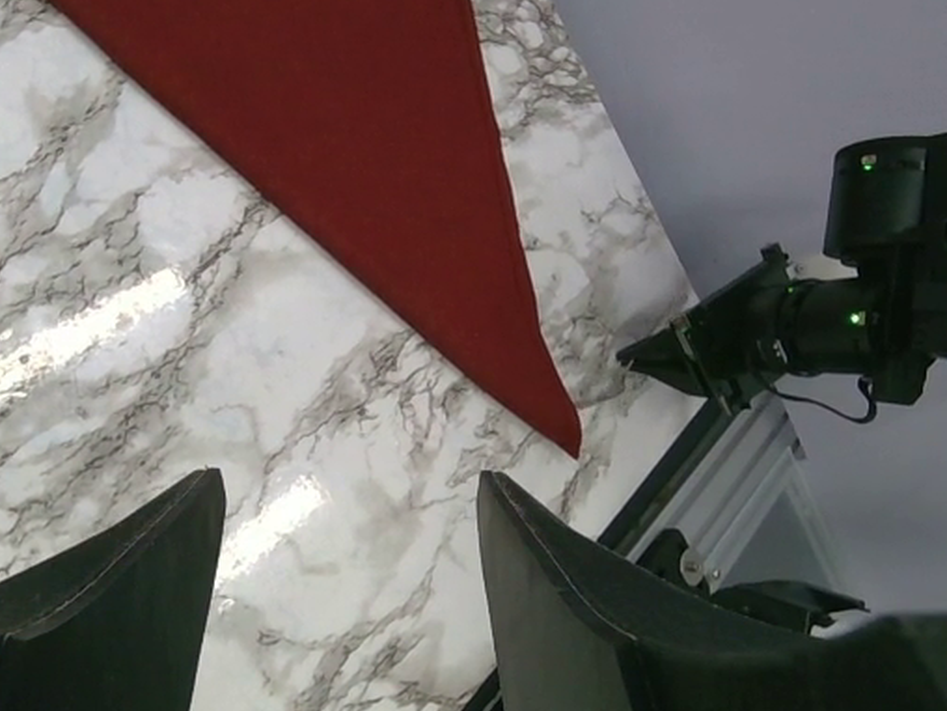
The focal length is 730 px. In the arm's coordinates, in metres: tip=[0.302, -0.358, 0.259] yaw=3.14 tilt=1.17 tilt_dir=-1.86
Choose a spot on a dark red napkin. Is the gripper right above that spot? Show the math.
Dark red napkin: at (319, 58)
Where the gripper would land: (87, 523)
Error right in the picture ≈ 0.113 m
Error up in the picture ≈ 0.285 m
Picture right, in the arm's axes = (cos(yaw), sin(yaw)) = (cos(3.14), sin(3.14)) = (-1.000, 0.002)
Picture up, in the arm's axes = (-sin(yaw), cos(yaw)) = (-0.002, -1.000)
Move = error right · picture right + error up · picture up = 0.113 · (-1.000, 0.002) + 0.285 · (-0.002, -1.000) = (-0.114, -0.285) m
Target = tip + move = (0.302, -0.358) + (-0.114, -0.285) = (0.188, -0.643) m
Length of the move = √((-0.114)² + (-0.285)²) = 0.307 m
Lined up (within 0.02 m)? 0.307 ≥ 0.02, so no
